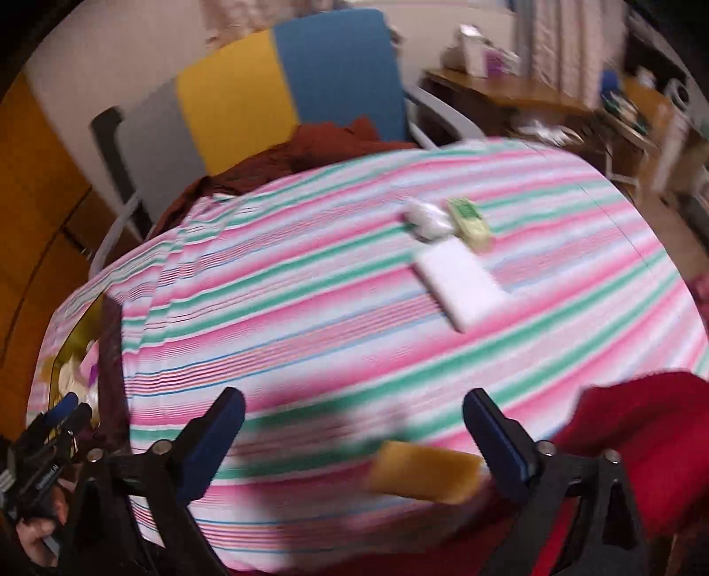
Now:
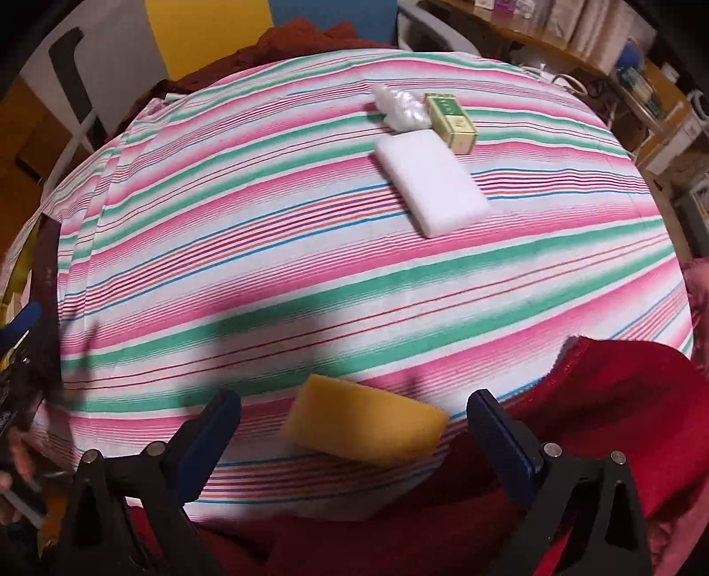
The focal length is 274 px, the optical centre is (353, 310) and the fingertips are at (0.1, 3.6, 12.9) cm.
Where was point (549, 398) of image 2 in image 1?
[566, 440]
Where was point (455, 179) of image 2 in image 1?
[478, 279]
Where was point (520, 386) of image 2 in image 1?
[542, 433]
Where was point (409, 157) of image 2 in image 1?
[441, 266]
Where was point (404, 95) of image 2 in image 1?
[430, 207]
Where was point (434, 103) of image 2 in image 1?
[454, 209]
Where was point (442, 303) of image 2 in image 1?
[477, 382]
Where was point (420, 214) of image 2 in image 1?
[454, 314]
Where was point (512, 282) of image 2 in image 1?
[532, 355]
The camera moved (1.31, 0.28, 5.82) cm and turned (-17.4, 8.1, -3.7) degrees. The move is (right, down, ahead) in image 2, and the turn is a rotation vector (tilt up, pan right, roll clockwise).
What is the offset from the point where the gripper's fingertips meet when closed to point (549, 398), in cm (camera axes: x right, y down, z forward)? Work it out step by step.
Same point in image 1: (566, 440)
Lens distortion: too large to triangulate
Depth: about 14.2 cm
Right of the camera: about 13.2 cm
Down from the camera: about 6.0 cm
Offset = (right, down, depth) - fingertips = (13.2, 6.0, 14.2) - (0.1, 3.6, 12.9) = (13.1, 2.4, 1.3) cm
Between the fingers? no
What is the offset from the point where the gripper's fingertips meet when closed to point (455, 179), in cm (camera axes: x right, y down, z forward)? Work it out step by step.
Same point in image 1: (478, 279)
Lens distortion: too large to triangulate
Depth: about 18.0 cm
Right of the camera: about 7.7 cm
Down from the camera: about -10.0 cm
Offset = (right, down, depth) - fingertips = (7.7, -10.0, 18.0) - (0.1, 3.6, 12.9) = (7.6, -13.6, 5.1) cm
Between the fingers? no
